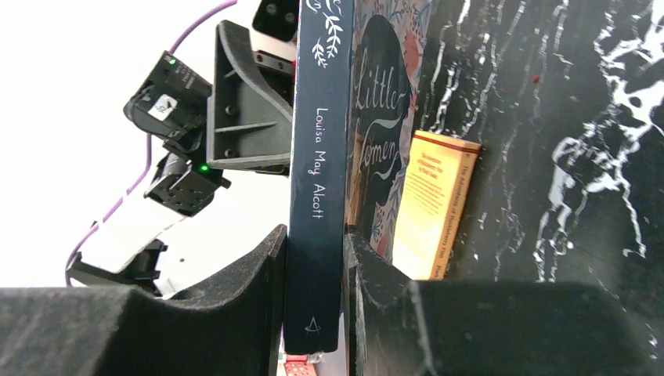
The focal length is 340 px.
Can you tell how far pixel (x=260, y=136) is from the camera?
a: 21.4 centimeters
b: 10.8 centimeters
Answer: a
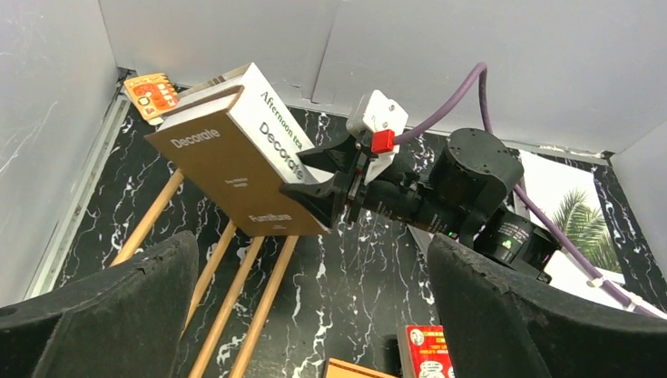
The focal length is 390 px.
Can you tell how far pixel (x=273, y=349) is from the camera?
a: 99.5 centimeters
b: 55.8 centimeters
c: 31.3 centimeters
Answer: b
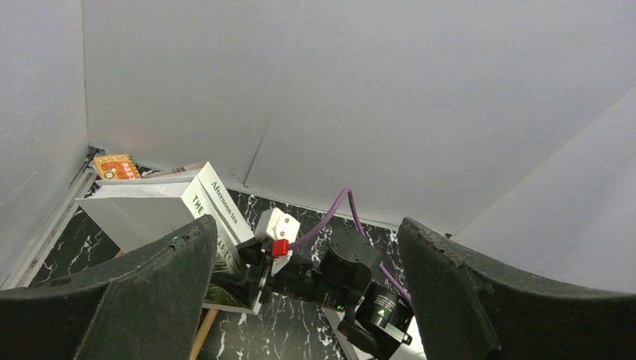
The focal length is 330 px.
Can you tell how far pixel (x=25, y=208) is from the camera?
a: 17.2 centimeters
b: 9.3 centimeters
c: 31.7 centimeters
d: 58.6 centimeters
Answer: d
